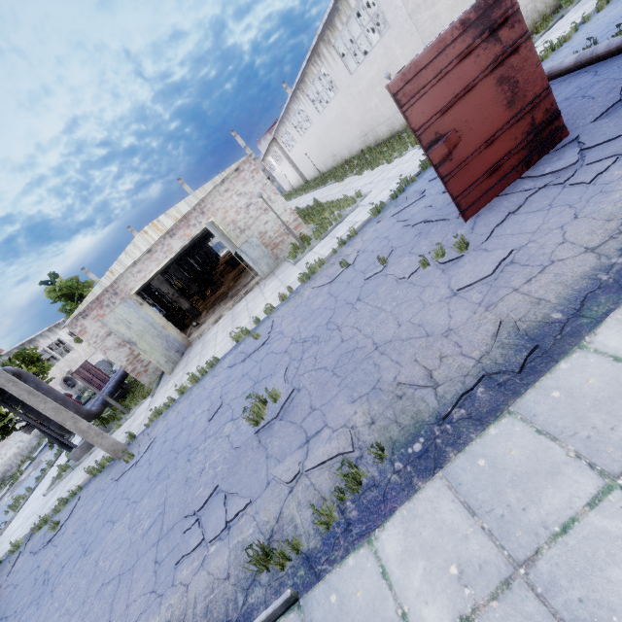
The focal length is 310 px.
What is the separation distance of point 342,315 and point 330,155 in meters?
30.7

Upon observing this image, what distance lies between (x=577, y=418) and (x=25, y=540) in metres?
17.1

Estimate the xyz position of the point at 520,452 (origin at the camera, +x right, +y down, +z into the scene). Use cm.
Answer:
(197, 133, 292)

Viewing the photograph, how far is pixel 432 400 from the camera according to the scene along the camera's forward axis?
399cm

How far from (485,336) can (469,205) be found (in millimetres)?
3631

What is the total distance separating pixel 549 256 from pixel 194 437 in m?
8.44

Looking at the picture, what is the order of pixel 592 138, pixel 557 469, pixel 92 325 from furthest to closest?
pixel 92 325
pixel 592 138
pixel 557 469

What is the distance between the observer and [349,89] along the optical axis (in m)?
22.2

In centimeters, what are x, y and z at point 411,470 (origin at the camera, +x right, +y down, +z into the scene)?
(113, 180, 351)

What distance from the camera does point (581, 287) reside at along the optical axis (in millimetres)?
3742

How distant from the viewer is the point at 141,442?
10641 millimetres

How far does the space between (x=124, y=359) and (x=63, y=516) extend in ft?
25.4

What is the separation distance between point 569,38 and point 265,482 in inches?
676

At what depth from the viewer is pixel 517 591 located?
2293mm

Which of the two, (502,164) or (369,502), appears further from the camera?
(502,164)

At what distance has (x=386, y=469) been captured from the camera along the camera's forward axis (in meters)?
3.73

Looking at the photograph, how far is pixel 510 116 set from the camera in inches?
238

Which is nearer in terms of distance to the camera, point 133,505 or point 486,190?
point 486,190

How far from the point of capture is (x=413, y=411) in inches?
160

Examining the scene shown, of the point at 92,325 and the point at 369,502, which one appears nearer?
the point at 369,502

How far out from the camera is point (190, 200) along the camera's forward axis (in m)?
15.2

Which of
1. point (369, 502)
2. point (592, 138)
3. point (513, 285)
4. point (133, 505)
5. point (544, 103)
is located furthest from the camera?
point (133, 505)

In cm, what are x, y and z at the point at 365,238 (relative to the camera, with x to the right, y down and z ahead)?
(184, -243, 1045)
